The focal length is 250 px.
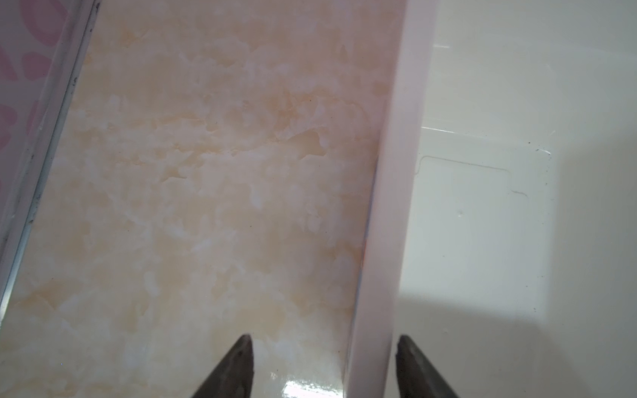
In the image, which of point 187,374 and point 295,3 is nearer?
point 187,374

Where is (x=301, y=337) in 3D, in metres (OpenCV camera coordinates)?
(-0.017, 0.131, 0.254)

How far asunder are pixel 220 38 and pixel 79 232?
9.72 inches

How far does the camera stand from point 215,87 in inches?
11.07

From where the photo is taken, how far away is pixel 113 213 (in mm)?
272

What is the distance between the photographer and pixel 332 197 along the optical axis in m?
0.27

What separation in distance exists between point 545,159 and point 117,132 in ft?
1.48

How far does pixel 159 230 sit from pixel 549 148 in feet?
1.35

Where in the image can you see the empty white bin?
(397, 175)

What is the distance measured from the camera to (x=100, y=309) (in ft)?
0.87

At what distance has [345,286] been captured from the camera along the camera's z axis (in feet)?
0.84

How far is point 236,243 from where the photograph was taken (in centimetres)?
26.5

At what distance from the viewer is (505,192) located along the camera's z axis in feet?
0.84

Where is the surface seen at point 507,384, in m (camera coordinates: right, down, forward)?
(0.186, 0.171, 0.242)

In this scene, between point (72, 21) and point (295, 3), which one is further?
point (72, 21)

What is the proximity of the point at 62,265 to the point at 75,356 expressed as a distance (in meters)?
0.09

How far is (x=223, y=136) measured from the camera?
276 mm

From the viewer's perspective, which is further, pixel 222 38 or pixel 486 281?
pixel 222 38
